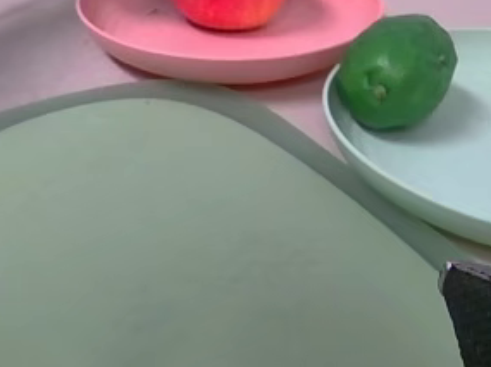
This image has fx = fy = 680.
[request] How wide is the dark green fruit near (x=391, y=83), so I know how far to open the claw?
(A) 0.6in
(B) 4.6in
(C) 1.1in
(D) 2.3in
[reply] D
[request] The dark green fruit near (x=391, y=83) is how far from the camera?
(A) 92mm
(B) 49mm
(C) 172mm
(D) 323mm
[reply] D
